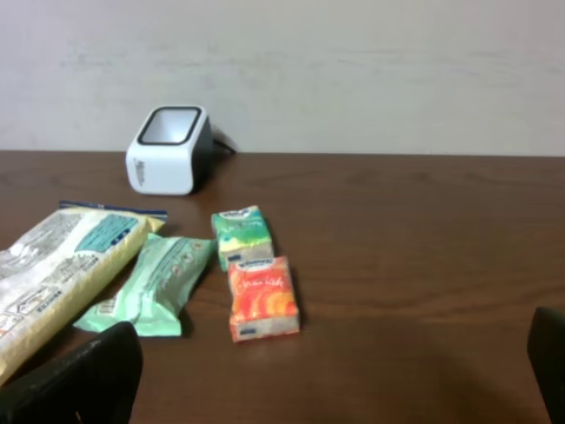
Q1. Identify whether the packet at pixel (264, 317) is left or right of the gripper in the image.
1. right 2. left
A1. 2. left

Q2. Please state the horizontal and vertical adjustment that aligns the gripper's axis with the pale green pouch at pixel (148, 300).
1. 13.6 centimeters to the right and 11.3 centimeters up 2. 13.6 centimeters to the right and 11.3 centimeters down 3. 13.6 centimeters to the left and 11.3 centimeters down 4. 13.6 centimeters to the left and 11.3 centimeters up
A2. 3. 13.6 centimeters to the left and 11.3 centimeters down

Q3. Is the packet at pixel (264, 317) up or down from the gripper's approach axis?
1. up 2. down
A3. 2. down

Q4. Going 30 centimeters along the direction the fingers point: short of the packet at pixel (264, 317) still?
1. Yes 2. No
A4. 2. No

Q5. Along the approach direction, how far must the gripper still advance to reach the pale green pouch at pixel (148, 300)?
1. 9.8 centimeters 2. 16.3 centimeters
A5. 2. 16.3 centimeters

